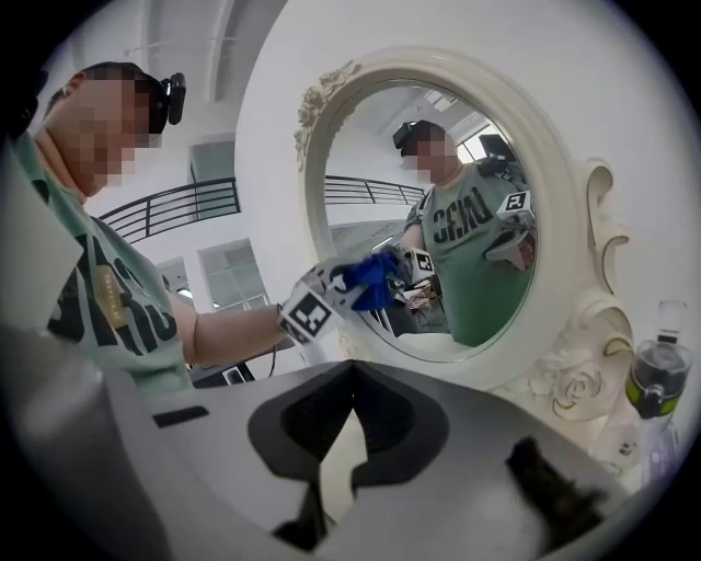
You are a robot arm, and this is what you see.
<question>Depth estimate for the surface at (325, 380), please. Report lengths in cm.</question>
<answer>Around 7.9 cm.</answer>
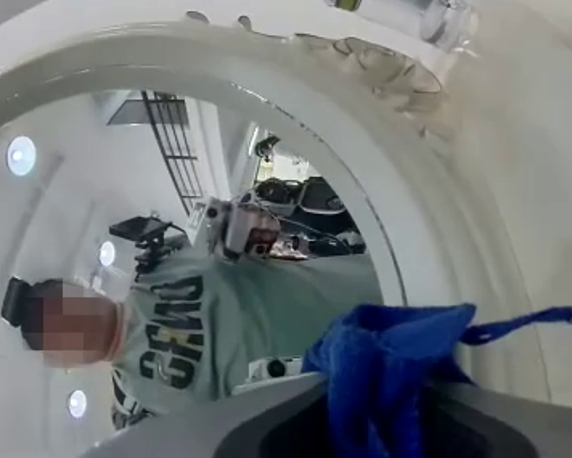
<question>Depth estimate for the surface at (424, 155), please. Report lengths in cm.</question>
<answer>Around 13.8 cm.</answer>
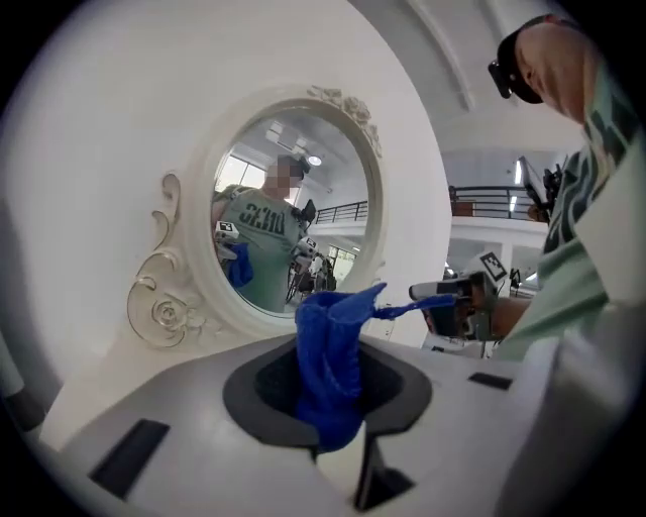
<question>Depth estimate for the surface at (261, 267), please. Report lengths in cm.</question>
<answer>Around 30.8 cm.</answer>
